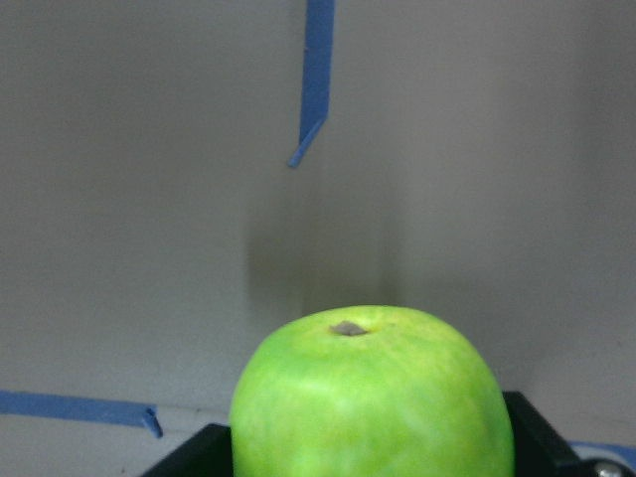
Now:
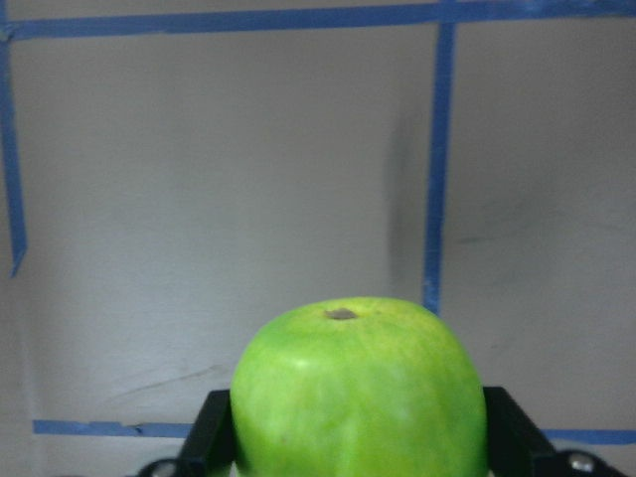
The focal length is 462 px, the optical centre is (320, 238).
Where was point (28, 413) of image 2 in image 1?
hidden
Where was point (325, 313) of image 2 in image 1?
moved
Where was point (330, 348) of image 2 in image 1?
moved
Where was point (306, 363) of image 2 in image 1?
moved
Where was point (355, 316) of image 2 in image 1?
moved
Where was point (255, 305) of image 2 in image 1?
out of view
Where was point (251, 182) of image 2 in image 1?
out of view
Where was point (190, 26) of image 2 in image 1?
out of view
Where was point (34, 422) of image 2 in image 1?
hidden
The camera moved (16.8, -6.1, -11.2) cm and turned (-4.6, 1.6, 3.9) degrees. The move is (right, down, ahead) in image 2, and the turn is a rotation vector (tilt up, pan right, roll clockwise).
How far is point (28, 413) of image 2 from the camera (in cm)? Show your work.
Match in image 1: hidden, so can't triangulate
Estimated depth ~ 29.5 cm
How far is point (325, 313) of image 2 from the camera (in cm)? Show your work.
Match in image 1: it moved, so can't triangulate
Estimated depth ~ 15.9 cm
